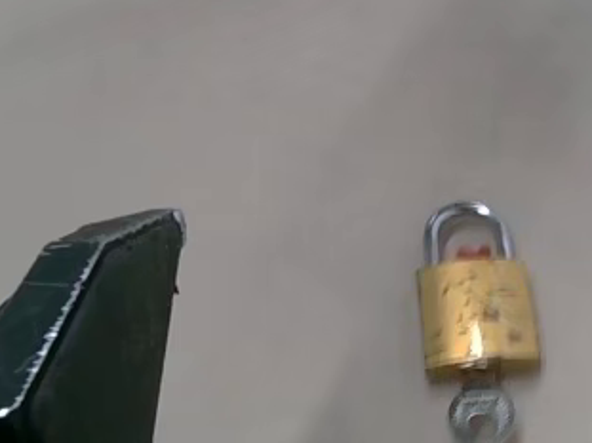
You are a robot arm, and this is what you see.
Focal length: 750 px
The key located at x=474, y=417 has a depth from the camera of 5 inches.
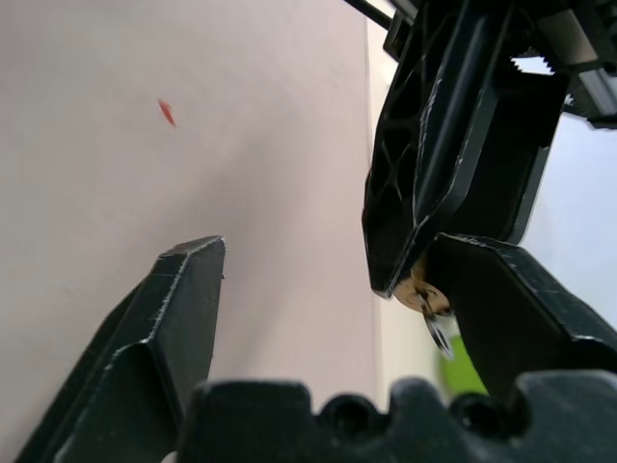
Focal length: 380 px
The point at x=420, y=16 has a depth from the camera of 4 inches.
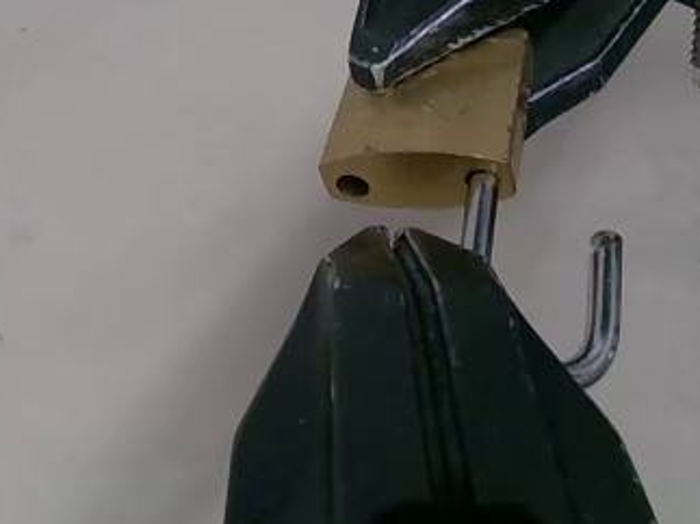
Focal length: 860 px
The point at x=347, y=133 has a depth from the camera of 4 inches.
